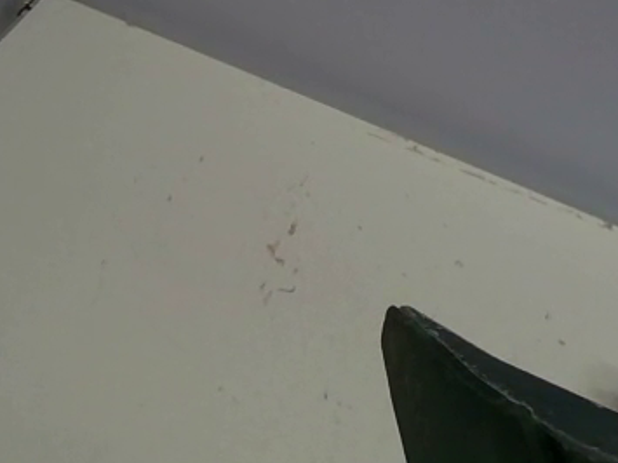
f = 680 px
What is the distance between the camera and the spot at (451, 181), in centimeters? The camera is 72.2 cm from the spot at (451, 181).
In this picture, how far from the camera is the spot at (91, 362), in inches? About 16.7 in.
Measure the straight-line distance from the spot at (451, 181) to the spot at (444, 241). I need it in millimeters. Straight line: 95 mm.
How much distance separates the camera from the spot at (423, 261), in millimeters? Around 619 mm.
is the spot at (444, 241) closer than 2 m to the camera Yep
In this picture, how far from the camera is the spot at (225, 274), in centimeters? I'd say 51.8 cm.
